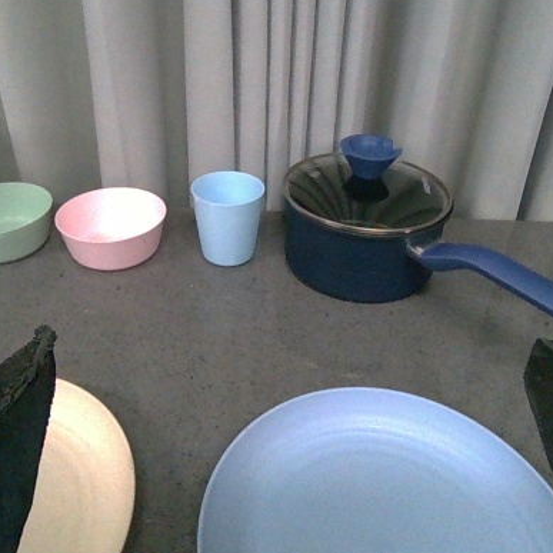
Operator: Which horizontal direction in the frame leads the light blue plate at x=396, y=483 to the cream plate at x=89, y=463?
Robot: left
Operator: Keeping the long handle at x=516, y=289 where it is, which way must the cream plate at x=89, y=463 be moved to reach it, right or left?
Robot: right
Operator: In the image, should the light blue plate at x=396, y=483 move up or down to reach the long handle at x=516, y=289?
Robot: up
